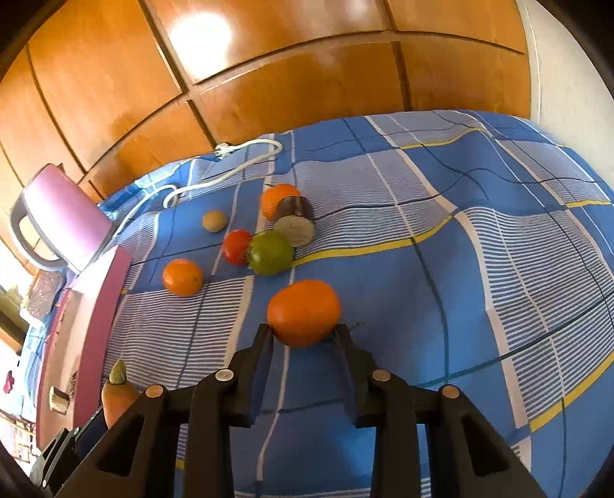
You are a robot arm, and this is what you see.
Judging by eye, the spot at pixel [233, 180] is 30.0 cm from the camera.
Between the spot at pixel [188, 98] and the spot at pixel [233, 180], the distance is 24.0 cm.
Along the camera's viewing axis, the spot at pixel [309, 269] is 17.4 cm out.
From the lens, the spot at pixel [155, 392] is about 6.2 cm away.
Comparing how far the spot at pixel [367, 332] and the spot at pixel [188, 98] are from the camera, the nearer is the spot at pixel [367, 332].
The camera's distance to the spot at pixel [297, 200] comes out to 18.5 cm.
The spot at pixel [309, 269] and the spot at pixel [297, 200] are 5.7 cm apart.
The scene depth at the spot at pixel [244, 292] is 18.0 cm.
